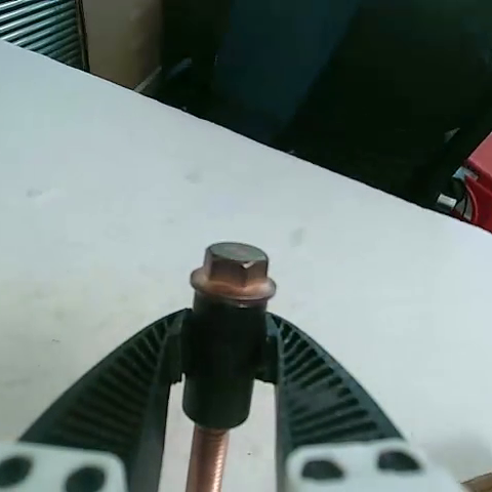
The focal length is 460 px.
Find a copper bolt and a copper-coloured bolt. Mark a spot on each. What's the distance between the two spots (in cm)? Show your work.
Copper bolt: at (206, 455), depth ≈ 13.5 cm
Copper-coloured bolt: at (232, 274), depth ≈ 12.0 cm
Offset in the image plane ≈ 5.4 cm
Depth offset = 13.5 - 12.0 = 1.5 cm
Distance = sqrt(offset in the image plane^2 + depth offset^2) = sqrt(5.4^2 + 1.5^2) = 5.6 cm
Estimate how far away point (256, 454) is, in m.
0.270
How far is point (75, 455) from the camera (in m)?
0.075
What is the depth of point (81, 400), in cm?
9.2
